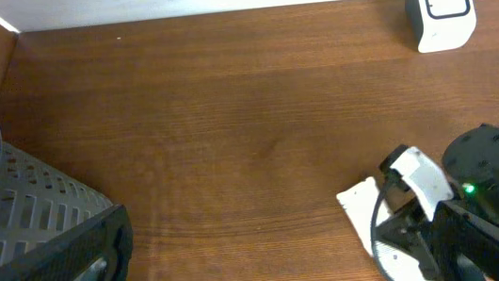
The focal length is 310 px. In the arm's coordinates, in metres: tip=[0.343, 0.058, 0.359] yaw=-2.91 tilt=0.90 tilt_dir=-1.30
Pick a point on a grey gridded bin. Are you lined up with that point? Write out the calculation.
Grey gridded bin: at (39, 202)
Going straight down, the gripper lands at: (295, 248)
Gap right in the image ~ -0.235 m
Gap up in the image ~ 0.033 m
Image right, in the arm's axes = (cos(yaw), sin(yaw)) = (cos(-2.91), sin(-2.91)) = (-0.973, -0.230)
Image up, in the arm's axes = (-sin(yaw), cos(yaw)) = (0.230, -0.973)
Move = gap right * image right + gap up * image up = -0.235 * (-0.973, -0.230) + 0.033 * (0.230, -0.973) = (0.236, 0.022) m
Goal = tip + move = (0.343, 0.058) + (0.236, 0.022) = (0.579, 0.080) m
Length of the move = sqrt(0.236**2 + 0.022**2) = 0.237 m
Lined up (within 0.02 m)? 0.237 >= 0.02, so no
